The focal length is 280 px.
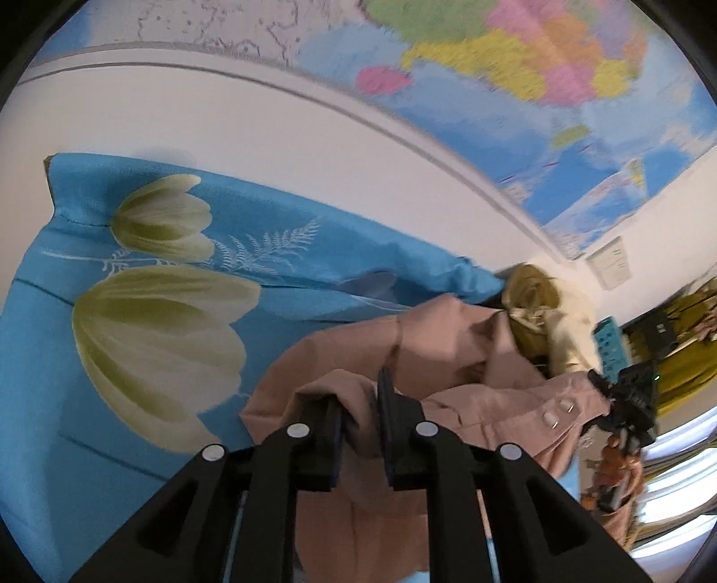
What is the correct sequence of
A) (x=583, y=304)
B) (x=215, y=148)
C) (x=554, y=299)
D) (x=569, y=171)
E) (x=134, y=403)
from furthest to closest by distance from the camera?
(x=583, y=304)
(x=554, y=299)
(x=569, y=171)
(x=215, y=148)
(x=134, y=403)

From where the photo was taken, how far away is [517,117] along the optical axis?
0.505ft

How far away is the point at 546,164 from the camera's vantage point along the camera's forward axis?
193 mm

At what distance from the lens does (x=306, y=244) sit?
251mm

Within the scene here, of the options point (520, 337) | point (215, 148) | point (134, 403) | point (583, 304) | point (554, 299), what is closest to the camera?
point (134, 403)

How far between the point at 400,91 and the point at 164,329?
0.763ft

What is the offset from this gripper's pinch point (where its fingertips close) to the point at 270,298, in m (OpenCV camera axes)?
(-0.069, -0.044, 0.082)

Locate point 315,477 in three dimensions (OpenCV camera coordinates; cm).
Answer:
(-1.2, 4.6, 6.6)

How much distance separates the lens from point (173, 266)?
0.589ft

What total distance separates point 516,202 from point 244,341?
0.289 metres

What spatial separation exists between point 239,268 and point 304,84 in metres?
0.175

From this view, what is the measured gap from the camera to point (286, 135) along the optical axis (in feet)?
0.560

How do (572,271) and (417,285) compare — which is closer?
(417,285)

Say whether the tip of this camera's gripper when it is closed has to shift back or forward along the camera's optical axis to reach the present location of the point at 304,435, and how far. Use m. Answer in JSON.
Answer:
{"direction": "back", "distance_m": 0.054}

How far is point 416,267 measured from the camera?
0.980ft

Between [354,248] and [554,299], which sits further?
[554,299]

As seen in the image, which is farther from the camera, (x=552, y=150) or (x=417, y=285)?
(x=417, y=285)

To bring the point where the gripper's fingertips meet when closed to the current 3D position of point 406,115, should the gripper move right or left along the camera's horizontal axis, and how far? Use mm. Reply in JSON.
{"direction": "right", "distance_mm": 36}

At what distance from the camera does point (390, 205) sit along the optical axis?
0.245 m

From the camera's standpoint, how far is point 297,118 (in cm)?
15.9

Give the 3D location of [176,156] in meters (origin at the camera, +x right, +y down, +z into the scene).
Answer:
(-0.146, -0.124, 0.162)

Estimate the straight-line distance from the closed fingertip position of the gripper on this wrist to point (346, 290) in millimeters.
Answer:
180

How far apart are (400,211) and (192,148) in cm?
19.6

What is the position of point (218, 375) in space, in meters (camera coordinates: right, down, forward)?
(-0.096, 0.045, 0.170)

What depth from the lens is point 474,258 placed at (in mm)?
329

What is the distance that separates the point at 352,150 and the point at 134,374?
226 mm

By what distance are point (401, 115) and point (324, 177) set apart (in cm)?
8.2
